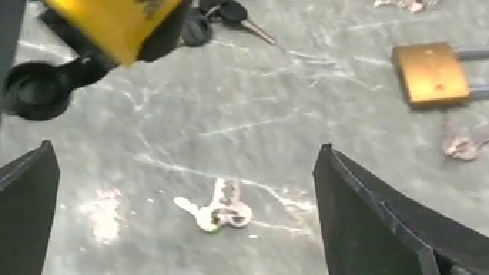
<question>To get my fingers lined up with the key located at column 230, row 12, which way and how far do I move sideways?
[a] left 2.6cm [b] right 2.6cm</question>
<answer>b</answer>
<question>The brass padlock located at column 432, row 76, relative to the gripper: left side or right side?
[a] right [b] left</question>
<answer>a</answer>
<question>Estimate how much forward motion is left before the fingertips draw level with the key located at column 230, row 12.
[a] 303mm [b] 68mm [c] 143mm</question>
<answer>a</answer>
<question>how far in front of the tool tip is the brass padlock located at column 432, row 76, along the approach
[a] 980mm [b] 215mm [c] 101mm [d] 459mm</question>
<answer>b</answer>
